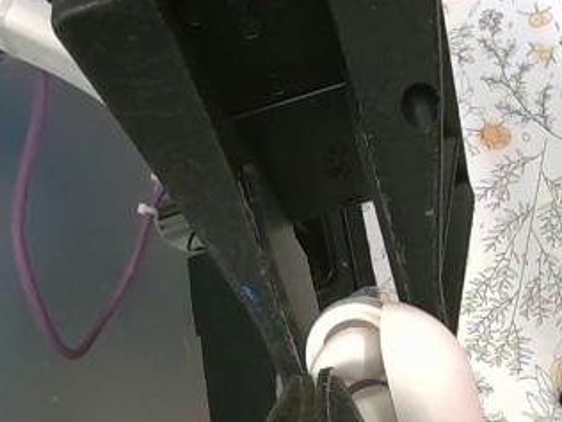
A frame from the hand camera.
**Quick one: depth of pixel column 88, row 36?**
0.142 m

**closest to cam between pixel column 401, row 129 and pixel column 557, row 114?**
pixel column 401, row 129

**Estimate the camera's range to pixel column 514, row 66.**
0.490 m

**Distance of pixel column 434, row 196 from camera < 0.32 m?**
yes

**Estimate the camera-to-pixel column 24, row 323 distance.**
0.582 m

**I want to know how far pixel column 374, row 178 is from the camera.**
0.155 m

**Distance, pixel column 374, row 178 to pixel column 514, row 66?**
0.376 m

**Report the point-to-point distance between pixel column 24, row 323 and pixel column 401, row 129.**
0.505 m

